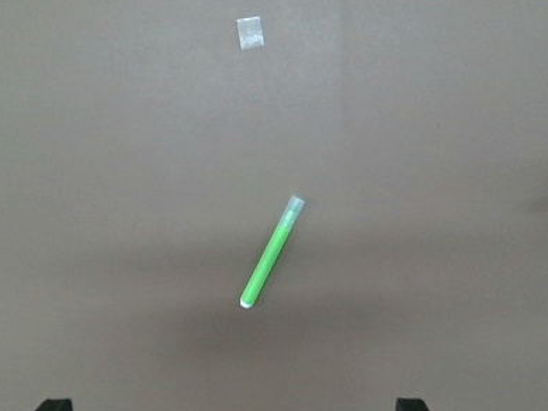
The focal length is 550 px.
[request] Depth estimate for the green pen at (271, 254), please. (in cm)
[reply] ~57.9 centimetres
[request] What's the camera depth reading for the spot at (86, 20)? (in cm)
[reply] ~55.1 centimetres
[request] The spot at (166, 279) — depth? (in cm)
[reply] ~59.2 centimetres
